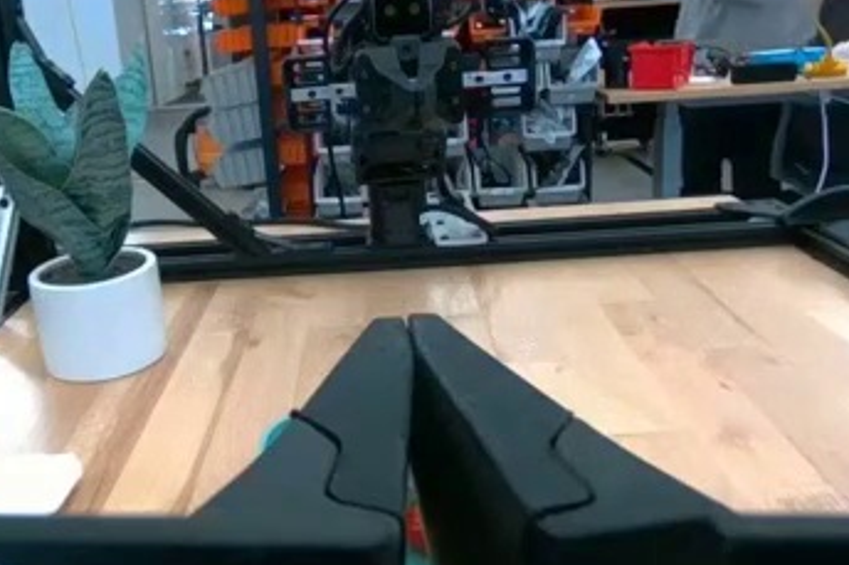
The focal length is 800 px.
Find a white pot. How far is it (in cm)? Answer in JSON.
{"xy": [99, 319], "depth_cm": 56.7}
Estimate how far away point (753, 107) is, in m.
2.637
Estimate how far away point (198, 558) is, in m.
0.035
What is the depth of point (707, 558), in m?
0.036
